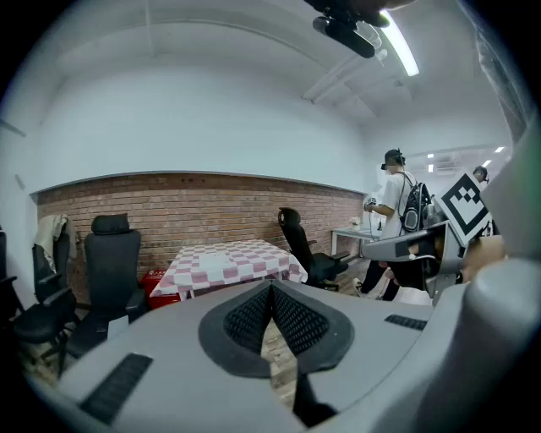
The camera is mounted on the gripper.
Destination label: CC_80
Q1. What is the distance between the camera and the checkered worktop at [227, 262]? Answer in a sentence.
A1. Seen from the camera, the checkered worktop at [227, 262] lies at a depth of 74.0 centimetres.

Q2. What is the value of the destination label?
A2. CC_80

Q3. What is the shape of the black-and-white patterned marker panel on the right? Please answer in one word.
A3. Square

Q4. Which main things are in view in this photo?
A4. The view includes office chairs, a table with a checked cloth, a brick wall, a person wearing a backpack, and a gripper.

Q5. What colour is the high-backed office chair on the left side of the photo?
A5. Black

Q6. In this image, which is closer: pixel [277, 101] or pixel [300, 310]? Answer in a sentence.
A6. In the comparison between pixel [277, 101] and pixel [300, 310], the closer to the camera is pixel [300, 310].

Q7. which one is more distant pixel [186, 161] or pixel [319, 137]
Answer in a sentence.
A7. Checking pixel [186, 161] against pixel [319, 137], the farther from the camera turns out to be pixel [319, 137].

